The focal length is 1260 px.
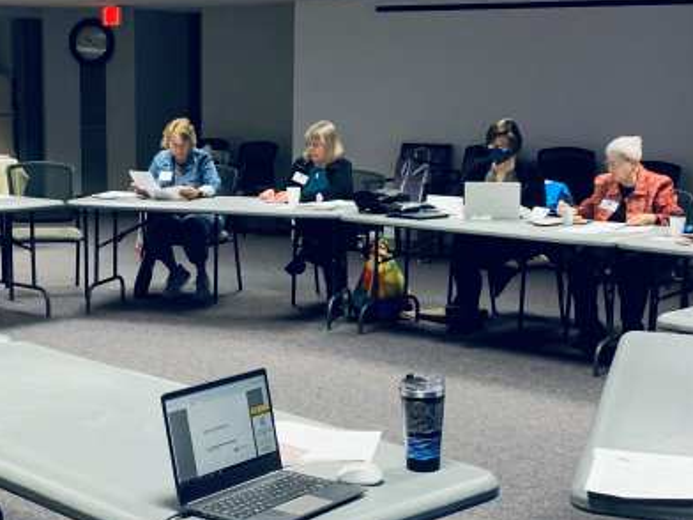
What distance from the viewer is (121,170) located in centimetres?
1585

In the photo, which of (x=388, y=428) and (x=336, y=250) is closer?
(x=388, y=428)

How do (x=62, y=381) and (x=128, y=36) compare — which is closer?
(x=62, y=381)

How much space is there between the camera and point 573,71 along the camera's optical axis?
11.5 meters

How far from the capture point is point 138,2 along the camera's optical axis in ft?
47.2

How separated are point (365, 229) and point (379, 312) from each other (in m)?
0.82

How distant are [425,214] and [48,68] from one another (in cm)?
987

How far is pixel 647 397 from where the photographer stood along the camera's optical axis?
10.4 ft

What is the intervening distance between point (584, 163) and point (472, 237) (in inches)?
143

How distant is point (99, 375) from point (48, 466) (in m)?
0.82

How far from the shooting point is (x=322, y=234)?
819cm

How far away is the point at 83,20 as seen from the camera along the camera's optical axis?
1559 centimetres

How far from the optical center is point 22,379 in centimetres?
330

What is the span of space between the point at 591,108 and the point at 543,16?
95 cm

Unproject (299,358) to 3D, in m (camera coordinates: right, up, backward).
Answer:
(-0.26, -0.54, -6.96)

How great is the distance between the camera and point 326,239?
26.7ft

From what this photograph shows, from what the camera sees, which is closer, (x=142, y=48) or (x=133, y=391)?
(x=133, y=391)

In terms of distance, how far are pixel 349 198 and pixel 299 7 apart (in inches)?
208

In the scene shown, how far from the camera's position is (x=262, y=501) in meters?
2.33

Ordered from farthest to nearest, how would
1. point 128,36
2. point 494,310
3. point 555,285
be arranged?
point 128,36, point 555,285, point 494,310

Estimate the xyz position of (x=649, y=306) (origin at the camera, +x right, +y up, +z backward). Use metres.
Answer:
(1.83, -0.29, -7.75)

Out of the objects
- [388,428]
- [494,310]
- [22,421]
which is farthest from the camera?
[494,310]

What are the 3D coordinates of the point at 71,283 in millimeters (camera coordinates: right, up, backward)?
(-2052, -179, -9347)
